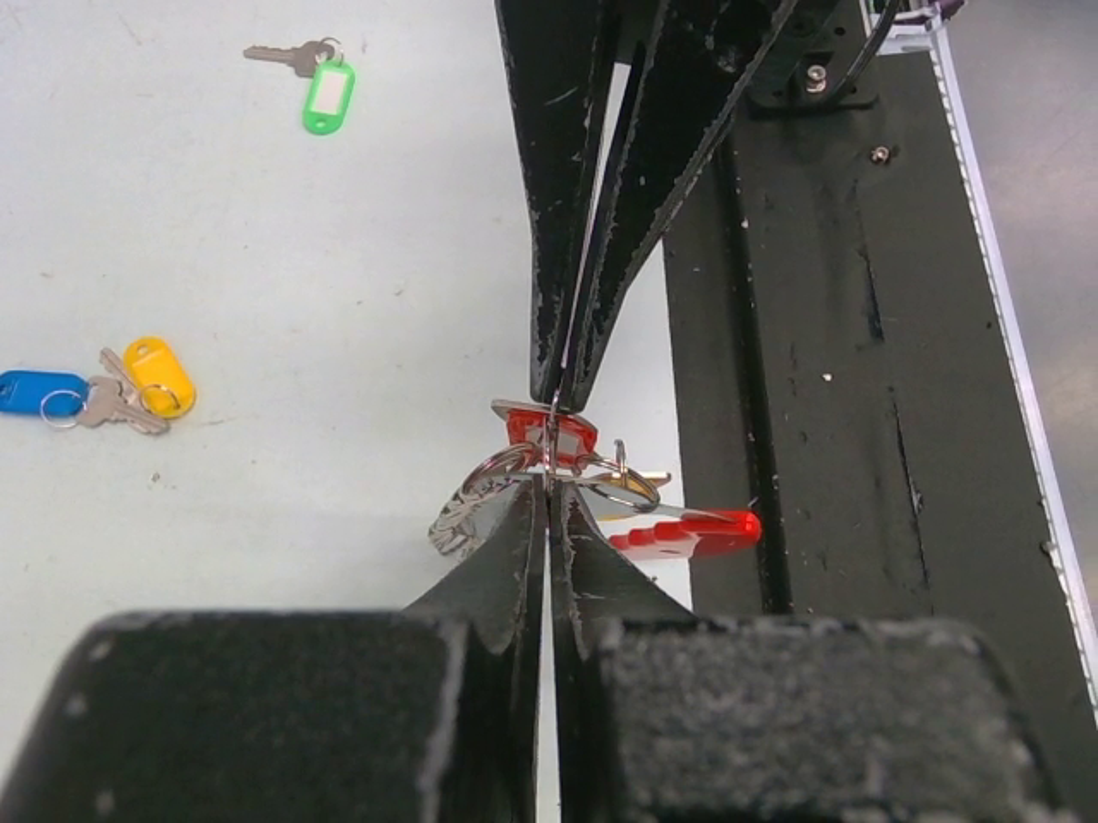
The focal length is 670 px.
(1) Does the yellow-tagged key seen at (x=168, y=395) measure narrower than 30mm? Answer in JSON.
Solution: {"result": true}
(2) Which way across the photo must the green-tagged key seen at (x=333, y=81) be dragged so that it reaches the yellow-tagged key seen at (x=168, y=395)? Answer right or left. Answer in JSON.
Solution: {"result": "left"}
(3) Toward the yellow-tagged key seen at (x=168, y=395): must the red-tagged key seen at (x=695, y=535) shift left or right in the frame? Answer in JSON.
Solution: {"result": "left"}
